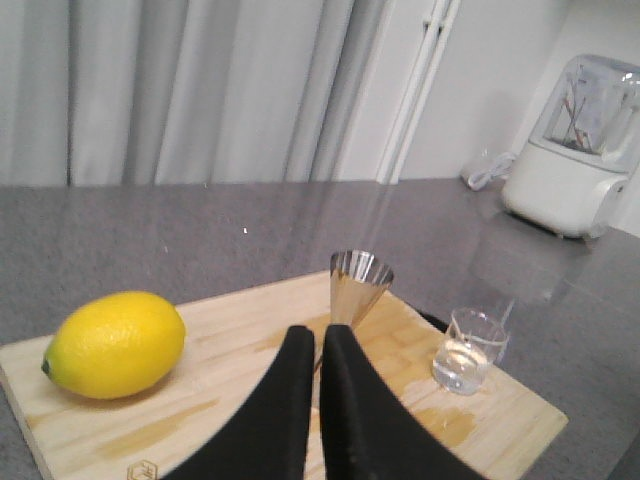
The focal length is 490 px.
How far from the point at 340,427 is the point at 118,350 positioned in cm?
25.3

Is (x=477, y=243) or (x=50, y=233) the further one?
(x=477, y=243)

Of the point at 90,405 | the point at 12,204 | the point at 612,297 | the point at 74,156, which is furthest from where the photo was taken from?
the point at 612,297

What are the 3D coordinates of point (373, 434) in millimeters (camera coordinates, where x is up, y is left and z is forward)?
(-31, -8, 72)

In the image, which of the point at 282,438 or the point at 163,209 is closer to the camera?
the point at 282,438

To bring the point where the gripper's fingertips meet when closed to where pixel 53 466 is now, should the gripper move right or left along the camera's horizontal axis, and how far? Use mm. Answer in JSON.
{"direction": "left", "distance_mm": 144}

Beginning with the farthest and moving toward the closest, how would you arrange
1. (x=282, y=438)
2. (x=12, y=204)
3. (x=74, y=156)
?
(x=74, y=156)
(x=12, y=204)
(x=282, y=438)

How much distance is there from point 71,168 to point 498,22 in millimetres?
937

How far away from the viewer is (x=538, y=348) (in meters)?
0.58

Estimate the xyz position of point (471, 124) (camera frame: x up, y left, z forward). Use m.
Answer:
(0.237, -0.374, 1.227)

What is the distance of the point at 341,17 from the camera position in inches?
32.33

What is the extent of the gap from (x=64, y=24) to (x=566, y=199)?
0.91 meters

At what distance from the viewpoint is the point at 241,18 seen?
730 mm

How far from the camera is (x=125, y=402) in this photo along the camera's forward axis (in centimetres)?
32.4

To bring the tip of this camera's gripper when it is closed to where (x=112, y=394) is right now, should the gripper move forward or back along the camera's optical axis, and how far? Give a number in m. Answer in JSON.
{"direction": "forward", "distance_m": 0.188}

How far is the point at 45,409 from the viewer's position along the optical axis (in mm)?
301

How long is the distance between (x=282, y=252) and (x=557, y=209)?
2.146 ft

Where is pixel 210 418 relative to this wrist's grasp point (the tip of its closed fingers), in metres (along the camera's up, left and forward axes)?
(-0.101, 0.074, 0.218)

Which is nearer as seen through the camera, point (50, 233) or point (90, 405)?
point (90, 405)

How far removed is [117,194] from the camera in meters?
0.66

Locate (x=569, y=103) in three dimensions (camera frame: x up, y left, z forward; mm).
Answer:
(247, -528, 1055)

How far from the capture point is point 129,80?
632 millimetres

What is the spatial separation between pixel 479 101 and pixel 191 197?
0.80 m

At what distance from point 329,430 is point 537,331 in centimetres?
60.3

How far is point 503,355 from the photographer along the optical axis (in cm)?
55.1

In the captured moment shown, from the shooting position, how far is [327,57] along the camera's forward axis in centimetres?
84.1

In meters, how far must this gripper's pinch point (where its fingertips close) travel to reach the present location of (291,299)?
0.39
